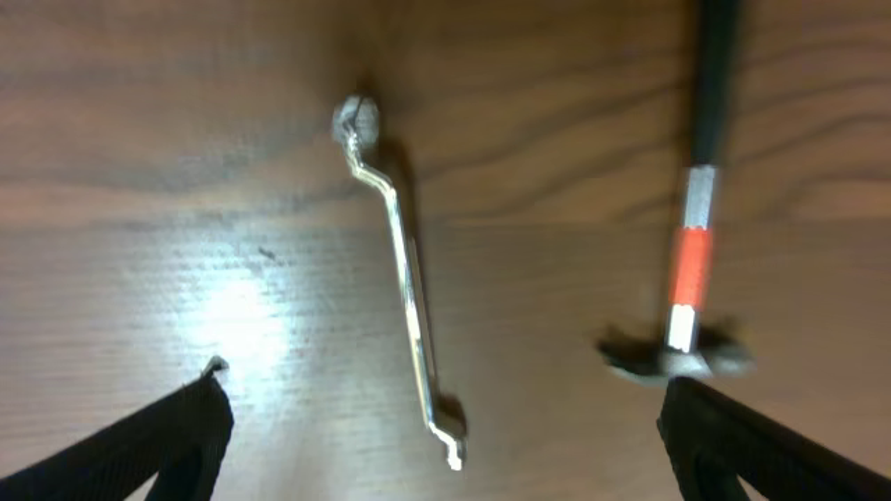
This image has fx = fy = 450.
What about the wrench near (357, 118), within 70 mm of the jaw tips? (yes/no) No
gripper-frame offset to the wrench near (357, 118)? 29 mm left / 48 mm up / 85 mm forward
